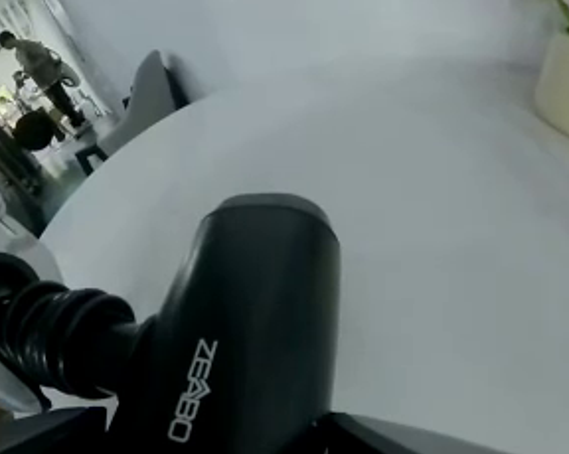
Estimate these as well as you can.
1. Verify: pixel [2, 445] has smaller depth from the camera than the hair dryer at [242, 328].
yep
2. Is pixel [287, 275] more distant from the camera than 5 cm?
yep
